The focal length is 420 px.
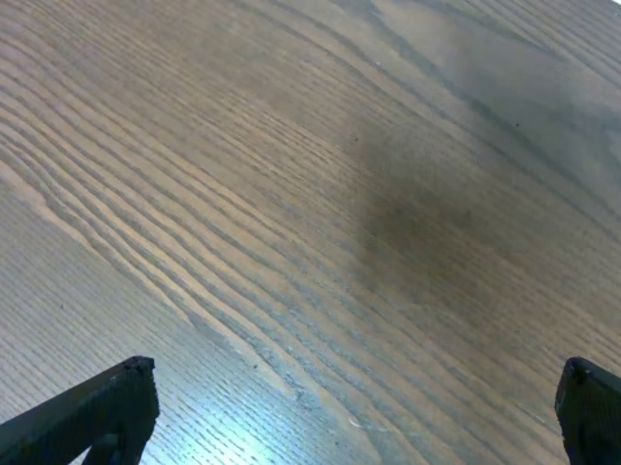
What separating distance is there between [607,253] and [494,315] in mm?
83

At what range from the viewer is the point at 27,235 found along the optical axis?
0.282m

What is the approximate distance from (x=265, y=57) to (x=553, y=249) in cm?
23.1

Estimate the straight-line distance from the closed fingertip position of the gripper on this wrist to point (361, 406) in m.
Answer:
0.161

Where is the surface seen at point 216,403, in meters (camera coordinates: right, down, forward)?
(-0.053, 0.099, 0.248)

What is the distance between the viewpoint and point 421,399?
0.237 metres

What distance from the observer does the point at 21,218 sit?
28.5 centimetres

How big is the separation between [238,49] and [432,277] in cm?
20.5

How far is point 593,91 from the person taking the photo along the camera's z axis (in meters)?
0.269

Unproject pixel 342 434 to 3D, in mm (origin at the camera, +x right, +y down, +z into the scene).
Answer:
(19, 115, 238)

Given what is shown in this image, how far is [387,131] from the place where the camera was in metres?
0.276

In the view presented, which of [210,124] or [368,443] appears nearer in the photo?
[368,443]

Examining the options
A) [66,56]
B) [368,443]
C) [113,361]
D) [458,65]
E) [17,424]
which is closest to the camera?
[17,424]

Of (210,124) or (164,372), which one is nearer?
(164,372)

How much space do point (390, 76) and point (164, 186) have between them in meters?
0.167

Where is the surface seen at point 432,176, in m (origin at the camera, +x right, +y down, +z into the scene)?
(0.080, -0.037, 0.266)

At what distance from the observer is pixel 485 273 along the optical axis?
0.250 m

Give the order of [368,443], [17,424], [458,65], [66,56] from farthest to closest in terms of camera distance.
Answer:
[66,56], [458,65], [368,443], [17,424]

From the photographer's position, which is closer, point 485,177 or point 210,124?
point 485,177

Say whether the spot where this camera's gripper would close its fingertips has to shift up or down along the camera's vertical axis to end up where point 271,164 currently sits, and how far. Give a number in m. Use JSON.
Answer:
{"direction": "up", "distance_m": 0.078}

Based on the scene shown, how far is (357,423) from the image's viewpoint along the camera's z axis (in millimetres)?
238

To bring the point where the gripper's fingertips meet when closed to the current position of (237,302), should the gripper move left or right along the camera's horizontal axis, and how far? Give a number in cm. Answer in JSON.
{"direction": "left", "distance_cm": 5.2}

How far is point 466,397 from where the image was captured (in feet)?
0.772

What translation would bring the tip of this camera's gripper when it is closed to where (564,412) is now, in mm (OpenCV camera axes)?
(49, 7, -7)

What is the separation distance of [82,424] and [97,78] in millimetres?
289

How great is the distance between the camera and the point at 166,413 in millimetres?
250

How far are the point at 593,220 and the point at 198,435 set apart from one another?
0.896 feet
